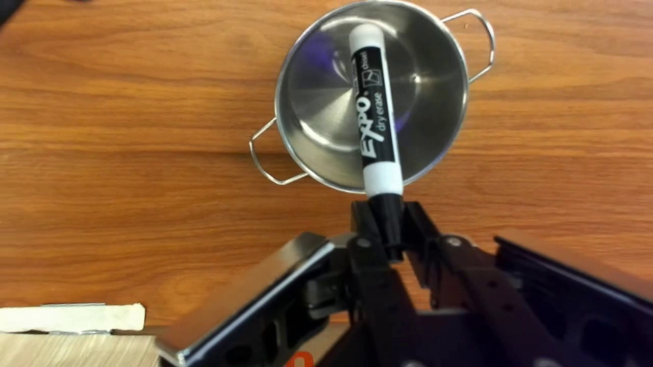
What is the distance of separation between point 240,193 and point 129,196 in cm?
7.5

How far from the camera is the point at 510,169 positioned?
266 mm

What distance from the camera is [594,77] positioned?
9.69 inches

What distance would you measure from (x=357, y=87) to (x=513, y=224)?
184 millimetres

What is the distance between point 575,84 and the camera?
24.7 cm

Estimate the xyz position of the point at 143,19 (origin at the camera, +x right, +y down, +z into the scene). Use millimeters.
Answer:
(-107, -97, 218)

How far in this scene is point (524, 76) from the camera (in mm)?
243

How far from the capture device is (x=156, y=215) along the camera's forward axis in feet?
0.866

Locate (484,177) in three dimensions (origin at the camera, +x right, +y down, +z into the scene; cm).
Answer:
(11.2, -0.5, 26.7)

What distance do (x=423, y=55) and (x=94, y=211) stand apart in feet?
0.780

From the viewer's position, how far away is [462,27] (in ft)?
0.756

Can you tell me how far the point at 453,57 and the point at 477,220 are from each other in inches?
5.69

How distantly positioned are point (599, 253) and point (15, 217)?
0.432 m

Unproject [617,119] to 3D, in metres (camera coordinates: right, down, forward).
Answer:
(0.199, -0.045, 0.257)

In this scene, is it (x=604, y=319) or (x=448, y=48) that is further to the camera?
(x=448, y=48)

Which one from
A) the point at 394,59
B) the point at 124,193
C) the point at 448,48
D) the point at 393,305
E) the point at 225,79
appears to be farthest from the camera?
the point at 124,193

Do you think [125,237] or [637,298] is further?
[125,237]

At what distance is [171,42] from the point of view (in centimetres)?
22.4

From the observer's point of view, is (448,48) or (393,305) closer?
(393,305)

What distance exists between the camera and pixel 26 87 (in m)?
0.228

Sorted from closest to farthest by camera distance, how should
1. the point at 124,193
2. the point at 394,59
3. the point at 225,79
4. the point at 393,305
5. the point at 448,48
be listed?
the point at 393,305, the point at 448,48, the point at 394,59, the point at 225,79, the point at 124,193

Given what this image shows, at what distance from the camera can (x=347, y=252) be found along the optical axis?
123mm

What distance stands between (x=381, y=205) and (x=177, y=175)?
0.160 meters
